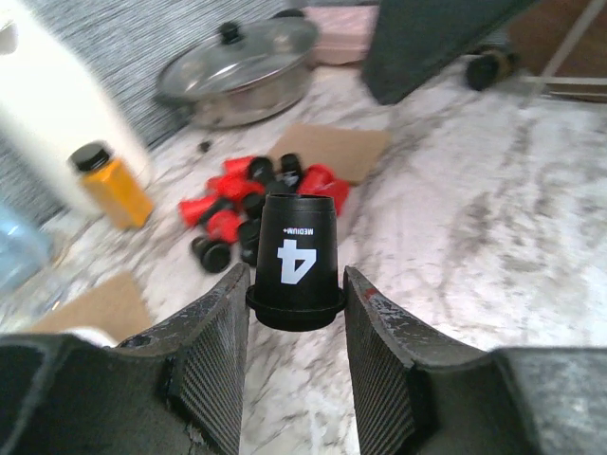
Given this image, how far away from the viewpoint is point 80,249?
18.30 inches

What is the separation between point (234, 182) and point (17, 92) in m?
0.248

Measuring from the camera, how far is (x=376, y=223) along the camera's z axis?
38.0 cm

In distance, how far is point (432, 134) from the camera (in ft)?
1.513

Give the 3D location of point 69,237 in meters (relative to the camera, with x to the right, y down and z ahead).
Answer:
(-0.311, 0.011, 0.490)

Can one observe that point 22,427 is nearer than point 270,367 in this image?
Yes

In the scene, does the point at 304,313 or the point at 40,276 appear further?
the point at 40,276

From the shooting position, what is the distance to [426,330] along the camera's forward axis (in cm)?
8.5

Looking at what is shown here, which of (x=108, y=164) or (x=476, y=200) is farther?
(x=108, y=164)

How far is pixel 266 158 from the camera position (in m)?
0.452

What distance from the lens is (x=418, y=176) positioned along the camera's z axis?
0.413 m

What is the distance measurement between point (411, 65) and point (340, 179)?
0.957 ft

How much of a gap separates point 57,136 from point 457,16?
18.17 inches

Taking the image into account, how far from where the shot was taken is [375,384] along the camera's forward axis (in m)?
0.084

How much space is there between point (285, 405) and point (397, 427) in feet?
0.757

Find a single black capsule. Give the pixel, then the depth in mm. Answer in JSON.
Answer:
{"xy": [295, 251], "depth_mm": 117}

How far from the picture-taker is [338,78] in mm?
629

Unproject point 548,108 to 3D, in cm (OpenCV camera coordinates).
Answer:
(29.8, -14.6, 44.6)
